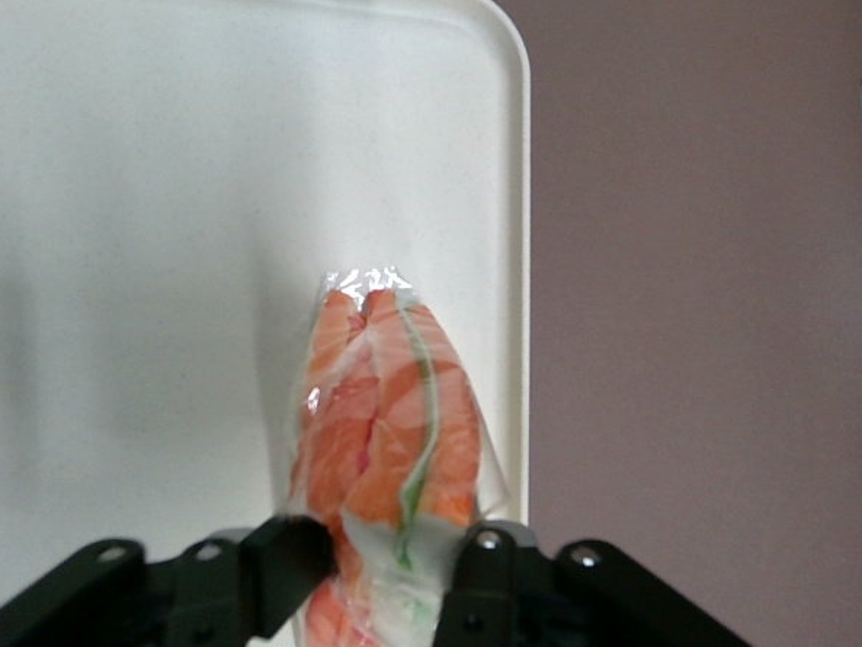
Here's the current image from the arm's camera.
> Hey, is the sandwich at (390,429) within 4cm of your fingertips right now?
Yes.
